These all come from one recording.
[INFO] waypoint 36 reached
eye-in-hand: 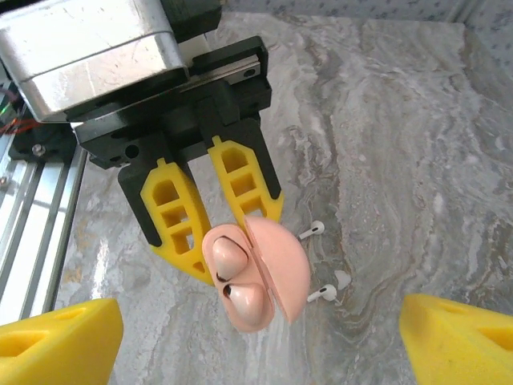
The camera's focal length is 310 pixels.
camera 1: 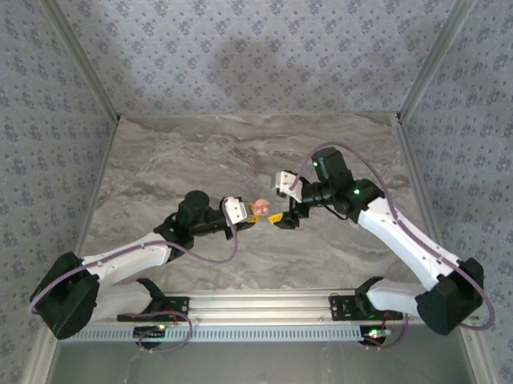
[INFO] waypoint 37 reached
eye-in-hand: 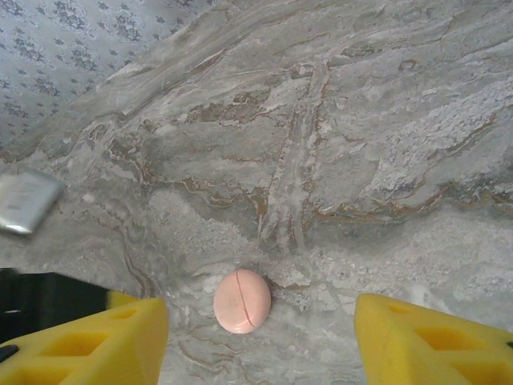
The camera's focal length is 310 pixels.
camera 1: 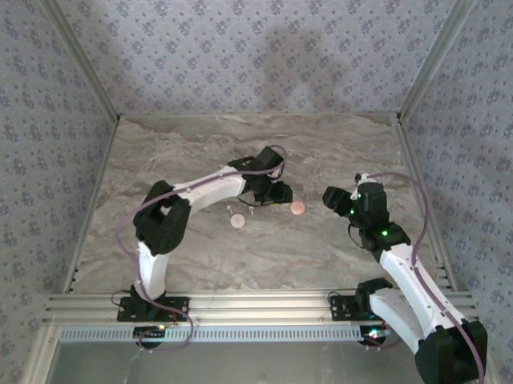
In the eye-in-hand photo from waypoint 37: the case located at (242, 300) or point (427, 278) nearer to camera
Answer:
It's point (427, 278).
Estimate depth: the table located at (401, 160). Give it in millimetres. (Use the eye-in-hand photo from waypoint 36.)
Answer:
It's roughly 442 mm from the lens.
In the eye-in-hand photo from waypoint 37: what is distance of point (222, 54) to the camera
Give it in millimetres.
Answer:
The camera is 418 mm from point (222, 54).
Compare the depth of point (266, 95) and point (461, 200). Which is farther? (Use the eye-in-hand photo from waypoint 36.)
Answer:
It's point (461, 200).
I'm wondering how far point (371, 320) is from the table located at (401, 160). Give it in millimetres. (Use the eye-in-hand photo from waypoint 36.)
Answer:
Close to 231 mm.
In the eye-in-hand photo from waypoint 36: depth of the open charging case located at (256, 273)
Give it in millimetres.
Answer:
Its depth is about 132 mm.
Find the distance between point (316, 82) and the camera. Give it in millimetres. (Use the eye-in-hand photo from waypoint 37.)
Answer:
Estimated at 317 mm.
